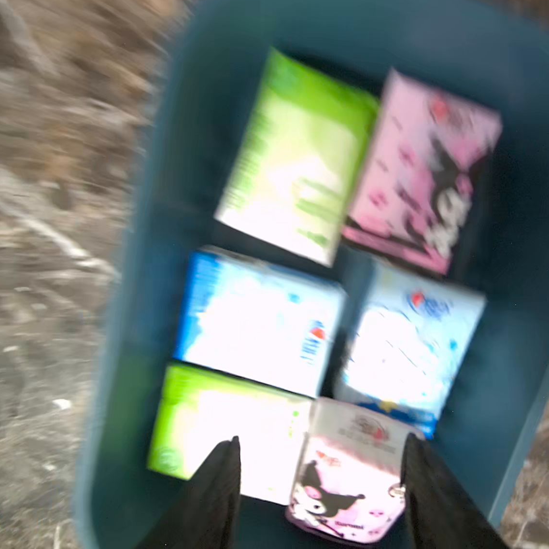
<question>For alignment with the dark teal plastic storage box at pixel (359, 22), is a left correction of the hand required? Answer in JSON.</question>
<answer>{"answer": false}</answer>
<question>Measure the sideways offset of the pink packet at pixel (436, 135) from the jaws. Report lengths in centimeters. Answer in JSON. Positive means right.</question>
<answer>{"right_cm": 5.0}</answer>
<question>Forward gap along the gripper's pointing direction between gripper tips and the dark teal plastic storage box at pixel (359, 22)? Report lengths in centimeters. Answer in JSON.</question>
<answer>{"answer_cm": 8.8}</answer>
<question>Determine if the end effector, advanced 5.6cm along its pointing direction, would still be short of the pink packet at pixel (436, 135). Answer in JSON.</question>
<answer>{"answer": true}</answer>
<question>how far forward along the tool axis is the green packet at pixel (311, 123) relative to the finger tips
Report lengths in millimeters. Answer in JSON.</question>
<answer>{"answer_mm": 88}</answer>
